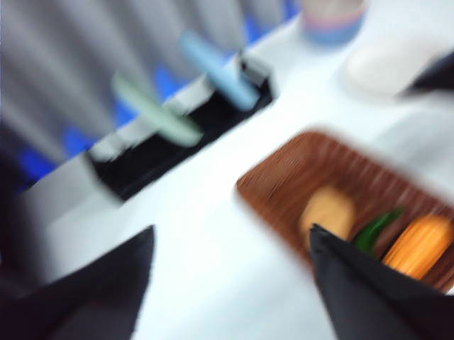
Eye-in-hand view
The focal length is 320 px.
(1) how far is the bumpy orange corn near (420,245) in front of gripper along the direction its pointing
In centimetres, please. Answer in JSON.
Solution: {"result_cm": 21.4}
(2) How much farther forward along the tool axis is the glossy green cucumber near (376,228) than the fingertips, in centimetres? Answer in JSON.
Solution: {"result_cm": 26.7}
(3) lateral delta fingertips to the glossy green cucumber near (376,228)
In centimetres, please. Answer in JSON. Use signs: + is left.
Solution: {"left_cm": -19.4}
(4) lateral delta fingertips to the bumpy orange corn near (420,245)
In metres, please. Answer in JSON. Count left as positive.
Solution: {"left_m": -0.223}
